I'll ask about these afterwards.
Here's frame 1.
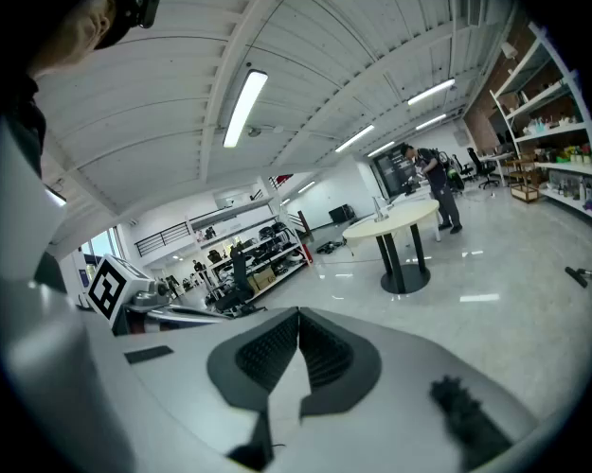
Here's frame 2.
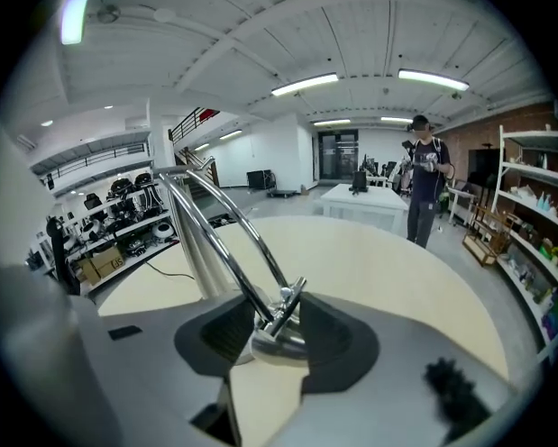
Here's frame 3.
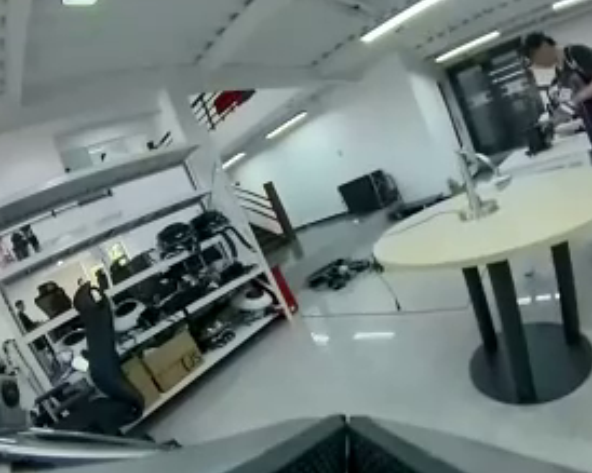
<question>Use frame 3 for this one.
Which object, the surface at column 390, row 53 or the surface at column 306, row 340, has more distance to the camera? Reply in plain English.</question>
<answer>The surface at column 390, row 53 is further.</answer>
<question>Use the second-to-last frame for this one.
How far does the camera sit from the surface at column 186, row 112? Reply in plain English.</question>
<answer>Close to 4.33 metres.</answer>
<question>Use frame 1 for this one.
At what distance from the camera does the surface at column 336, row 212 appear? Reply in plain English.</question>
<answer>Depth: 5.91 metres.</answer>
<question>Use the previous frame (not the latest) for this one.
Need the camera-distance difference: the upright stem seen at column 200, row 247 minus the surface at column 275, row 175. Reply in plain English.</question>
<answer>Roughly -4.84 metres.</answer>
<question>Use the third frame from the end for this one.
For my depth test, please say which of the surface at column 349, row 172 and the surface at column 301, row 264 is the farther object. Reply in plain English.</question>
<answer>The surface at column 349, row 172 lies farther out.</answer>
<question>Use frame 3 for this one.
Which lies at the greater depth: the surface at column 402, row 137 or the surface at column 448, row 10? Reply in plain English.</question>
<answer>the surface at column 402, row 137</answer>
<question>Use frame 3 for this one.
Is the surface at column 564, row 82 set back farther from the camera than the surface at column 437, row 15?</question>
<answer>no</answer>
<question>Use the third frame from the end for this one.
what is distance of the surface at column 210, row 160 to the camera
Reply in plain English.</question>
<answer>Close to 2.43 metres.</answer>
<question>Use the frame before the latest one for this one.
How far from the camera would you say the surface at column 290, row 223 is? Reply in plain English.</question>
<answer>Depth: 0.64 metres.</answer>
